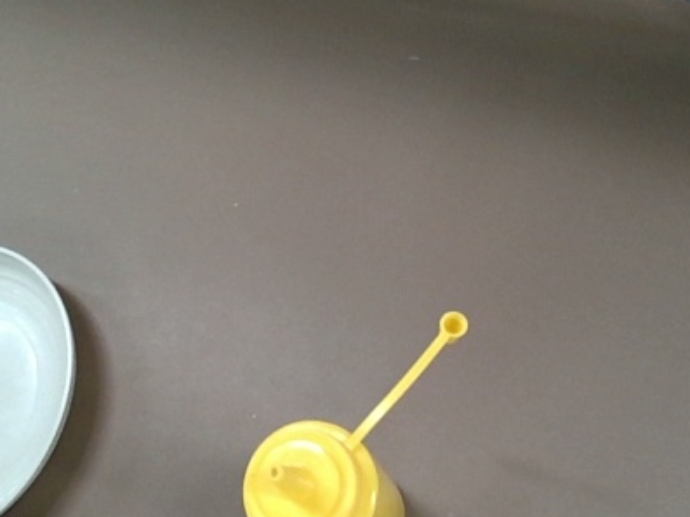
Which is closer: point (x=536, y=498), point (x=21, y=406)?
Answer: point (x=536, y=498)
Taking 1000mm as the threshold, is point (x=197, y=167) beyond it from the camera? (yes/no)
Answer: no
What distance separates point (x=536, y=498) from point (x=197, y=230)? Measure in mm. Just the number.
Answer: 262
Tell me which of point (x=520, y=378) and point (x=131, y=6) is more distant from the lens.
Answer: point (x=131, y=6)
